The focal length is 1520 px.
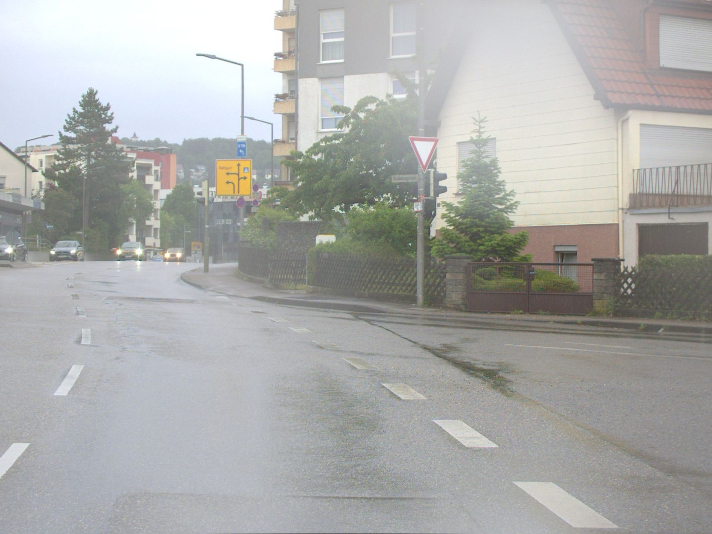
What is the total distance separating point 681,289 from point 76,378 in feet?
52.9

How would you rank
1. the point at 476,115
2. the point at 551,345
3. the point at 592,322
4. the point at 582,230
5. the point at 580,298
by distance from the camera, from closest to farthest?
1. the point at 551,345
2. the point at 592,322
3. the point at 580,298
4. the point at 582,230
5. the point at 476,115

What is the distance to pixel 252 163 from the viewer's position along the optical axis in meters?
62.3

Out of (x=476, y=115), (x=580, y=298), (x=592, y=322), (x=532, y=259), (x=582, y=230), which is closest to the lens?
(x=592, y=322)

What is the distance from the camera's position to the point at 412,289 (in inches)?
1287

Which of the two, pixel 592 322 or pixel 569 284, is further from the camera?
pixel 569 284

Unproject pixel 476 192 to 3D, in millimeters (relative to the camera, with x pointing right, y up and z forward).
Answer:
(2993, 1846, 38021)

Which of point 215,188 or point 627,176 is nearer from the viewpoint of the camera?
point 627,176

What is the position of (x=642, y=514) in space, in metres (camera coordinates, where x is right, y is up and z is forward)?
(1.62, -1.39, 8.67)

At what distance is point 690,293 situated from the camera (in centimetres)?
2875

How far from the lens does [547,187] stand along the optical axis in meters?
35.3

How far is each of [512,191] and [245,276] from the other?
46.7ft

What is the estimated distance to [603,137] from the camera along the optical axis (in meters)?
33.5

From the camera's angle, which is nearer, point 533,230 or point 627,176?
point 627,176

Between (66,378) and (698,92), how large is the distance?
21.9 metres

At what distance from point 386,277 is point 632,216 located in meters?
5.44

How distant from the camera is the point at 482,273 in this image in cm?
3109

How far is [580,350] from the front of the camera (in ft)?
66.8

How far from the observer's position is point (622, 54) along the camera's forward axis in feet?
110

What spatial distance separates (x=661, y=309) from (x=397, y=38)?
35.9 meters

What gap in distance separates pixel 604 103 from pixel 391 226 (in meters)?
6.01

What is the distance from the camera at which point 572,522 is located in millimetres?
8368

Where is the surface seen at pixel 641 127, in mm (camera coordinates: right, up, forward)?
(6097, 2969, 32689)
